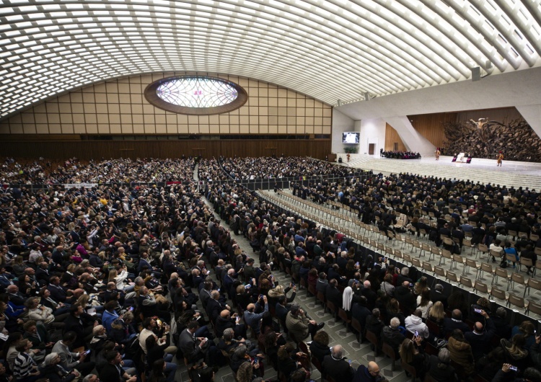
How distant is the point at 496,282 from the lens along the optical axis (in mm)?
8125

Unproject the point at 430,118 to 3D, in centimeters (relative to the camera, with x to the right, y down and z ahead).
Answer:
(2043, -923, 3597)

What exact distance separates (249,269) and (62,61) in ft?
102

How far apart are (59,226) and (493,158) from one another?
3705 centimetres

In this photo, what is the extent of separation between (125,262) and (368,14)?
1937cm

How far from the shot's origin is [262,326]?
5.18 meters

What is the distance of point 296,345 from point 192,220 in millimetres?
7478

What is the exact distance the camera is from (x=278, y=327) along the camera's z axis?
5.28 meters

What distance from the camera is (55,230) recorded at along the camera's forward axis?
31.5ft

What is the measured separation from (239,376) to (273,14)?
22.0m

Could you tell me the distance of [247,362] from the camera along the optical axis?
355cm

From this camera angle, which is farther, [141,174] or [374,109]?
[374,109]

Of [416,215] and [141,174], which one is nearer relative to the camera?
[416,215]

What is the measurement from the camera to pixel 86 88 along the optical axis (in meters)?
36.1

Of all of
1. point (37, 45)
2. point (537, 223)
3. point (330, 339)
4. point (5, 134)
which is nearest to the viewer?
point (330, 339)

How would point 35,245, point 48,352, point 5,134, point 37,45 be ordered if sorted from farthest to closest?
point 5,134
point 37,45
point 35,245
point 48,352

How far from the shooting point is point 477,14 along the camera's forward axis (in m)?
14.8

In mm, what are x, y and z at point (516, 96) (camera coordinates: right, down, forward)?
(17435, -6663, 20000)

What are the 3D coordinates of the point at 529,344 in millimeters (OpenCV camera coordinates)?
(4143, 2467, 4527)

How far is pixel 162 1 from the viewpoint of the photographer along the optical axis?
19.4 metres

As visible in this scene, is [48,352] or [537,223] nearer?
[48,352]

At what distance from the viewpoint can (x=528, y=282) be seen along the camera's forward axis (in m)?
6.89

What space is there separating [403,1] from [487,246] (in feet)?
42.4
